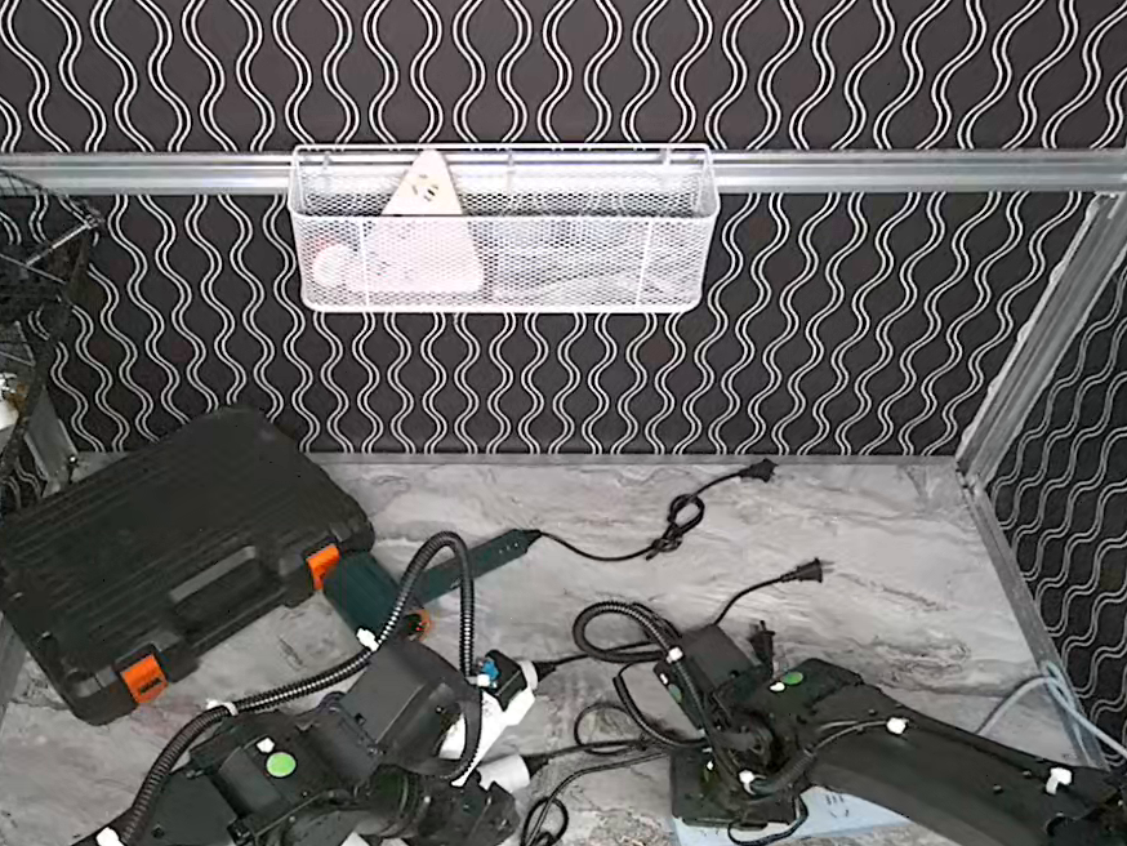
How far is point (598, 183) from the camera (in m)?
0.93
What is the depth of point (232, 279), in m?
1.07
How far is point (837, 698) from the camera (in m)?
0.63
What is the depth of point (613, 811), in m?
0.93
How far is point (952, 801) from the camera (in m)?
0.53
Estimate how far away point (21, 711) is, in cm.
100.8
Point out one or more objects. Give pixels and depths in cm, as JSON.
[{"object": "black plastic tool case", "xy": [119, 575], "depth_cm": 102.4}, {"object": "pink triangular card", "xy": [423, 241], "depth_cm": 87.4}, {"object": "green dryer black cable", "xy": [685, 512], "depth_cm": 117.4}]
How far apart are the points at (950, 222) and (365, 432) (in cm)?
71.3
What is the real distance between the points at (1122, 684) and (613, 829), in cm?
55.0
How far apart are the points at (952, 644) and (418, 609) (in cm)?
58.7
